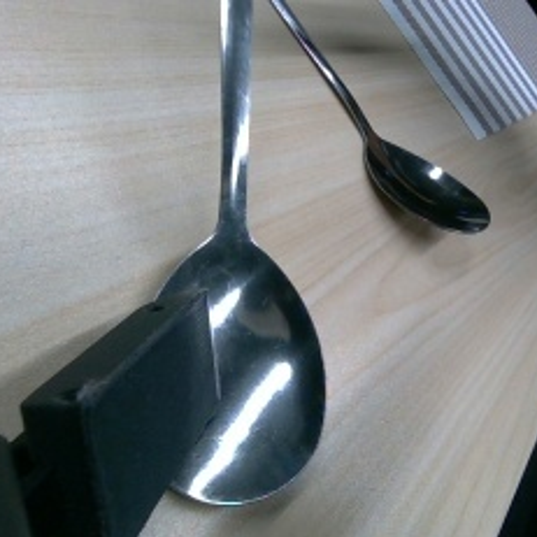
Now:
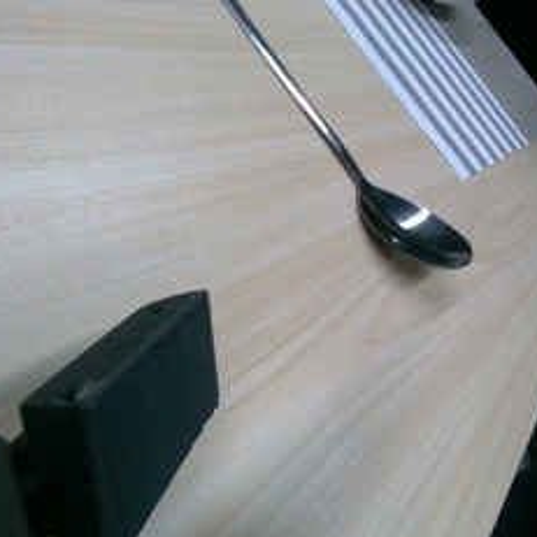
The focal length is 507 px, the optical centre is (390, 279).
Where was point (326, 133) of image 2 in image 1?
[331, 79]
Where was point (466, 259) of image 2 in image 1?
[482, 224]
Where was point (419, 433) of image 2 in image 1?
[427, 414]
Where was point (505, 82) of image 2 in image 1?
[525, 39]
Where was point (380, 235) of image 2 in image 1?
[389, 194]
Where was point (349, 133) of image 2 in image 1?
[358, 81]
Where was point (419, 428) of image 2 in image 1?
[427, 409]
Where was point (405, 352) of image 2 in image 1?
[413, 324]
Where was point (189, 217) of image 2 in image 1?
[170, 162]
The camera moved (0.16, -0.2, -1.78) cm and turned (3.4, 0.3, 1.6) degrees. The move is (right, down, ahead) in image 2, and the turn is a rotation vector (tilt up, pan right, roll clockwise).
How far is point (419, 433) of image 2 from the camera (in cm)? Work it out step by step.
In image 1: (427, 414)
Lens distortion: small
With the camera's turn undone = (427, 414) rotated by (-3.4, -0.3, -1.6) degrees = (429, 446)
Shift in y = 446 - 433 = 13 px
Pixels from centre = 446 - 279 = 167 px
Depth = (focal length * move down - pixels from centre * move ahead) / shift = (507 * (-0.2) - 167 * (-1.78)) / 13 = (-101.4 - (-297.26)) / 13 = 195.86 / 13 = 15.1 cm
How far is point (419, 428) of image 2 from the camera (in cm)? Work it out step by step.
In image 1: (427, 409)
Lens distortion: small
With the camera's turn undone = (427, 409) rotated by (-3.4, -0.3, -1.6) degrees = (429, 440)
Shift in y = 440 - 428 = 12 px
Pixels from centre = 440 - 279 = 161 px
Depth = (focal length * move down - pixels from centre * move ahead) / shift = (507 * (-0.2) - 161 * (-1.78)) / 12 = (-101.4 - (-286.58)) / 12 = 185.18 / 12 = 15.4 cm
